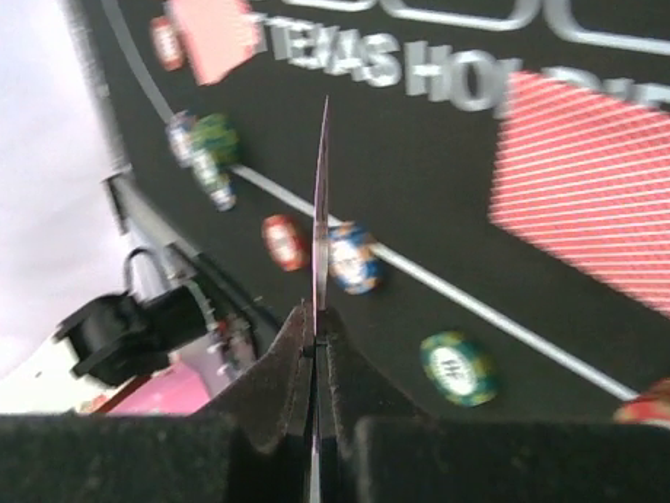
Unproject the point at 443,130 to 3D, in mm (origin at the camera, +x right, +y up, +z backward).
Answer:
(45, 50, -239)

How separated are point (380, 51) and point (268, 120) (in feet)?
0.413

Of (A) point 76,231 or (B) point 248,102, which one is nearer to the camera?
(B) point 248,102

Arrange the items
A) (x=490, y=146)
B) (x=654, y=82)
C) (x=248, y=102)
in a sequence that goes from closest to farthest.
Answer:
(x=654, y=82)
(x=490, y=146)
(x=248, y=102)

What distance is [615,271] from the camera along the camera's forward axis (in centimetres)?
19.9

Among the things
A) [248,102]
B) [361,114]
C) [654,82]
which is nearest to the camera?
[654,82]

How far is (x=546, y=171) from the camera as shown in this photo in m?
0.205

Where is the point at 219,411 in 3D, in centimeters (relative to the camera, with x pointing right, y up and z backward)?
(-1.6, -2.2, -7.7)

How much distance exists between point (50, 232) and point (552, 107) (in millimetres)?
783

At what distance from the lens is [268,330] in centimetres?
53.3

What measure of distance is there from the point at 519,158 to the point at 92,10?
525 millimetres

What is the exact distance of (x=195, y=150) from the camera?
1.380 ft

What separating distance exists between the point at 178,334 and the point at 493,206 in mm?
443

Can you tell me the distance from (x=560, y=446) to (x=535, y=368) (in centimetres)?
23.5

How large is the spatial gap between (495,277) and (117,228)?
74.0cm

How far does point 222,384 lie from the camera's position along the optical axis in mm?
762

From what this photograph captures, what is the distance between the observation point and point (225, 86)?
1.284ft

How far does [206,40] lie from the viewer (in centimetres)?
38.7

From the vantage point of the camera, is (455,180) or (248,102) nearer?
(455,180)

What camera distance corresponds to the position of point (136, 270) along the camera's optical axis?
930 millimetres

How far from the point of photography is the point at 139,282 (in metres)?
0.939

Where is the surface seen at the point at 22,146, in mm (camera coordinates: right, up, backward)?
(-411, 138, -736)

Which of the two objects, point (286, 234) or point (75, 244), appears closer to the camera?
point (286, 234)
